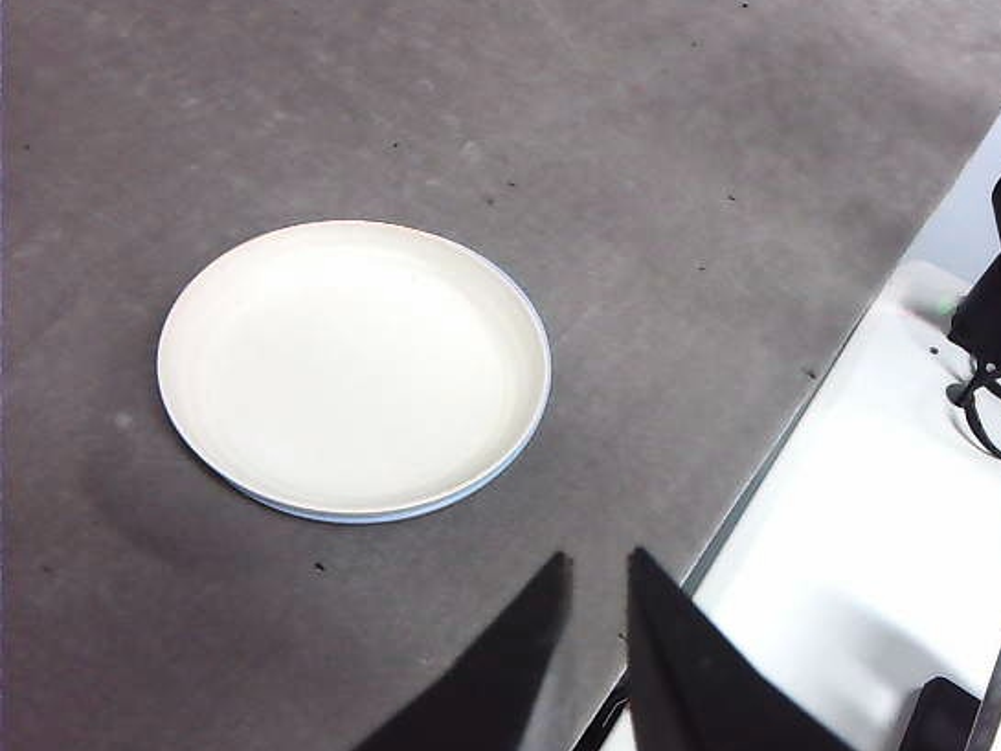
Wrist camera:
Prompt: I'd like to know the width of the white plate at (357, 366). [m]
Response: around 0.209 m

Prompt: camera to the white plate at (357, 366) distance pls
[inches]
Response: around 19.2 in

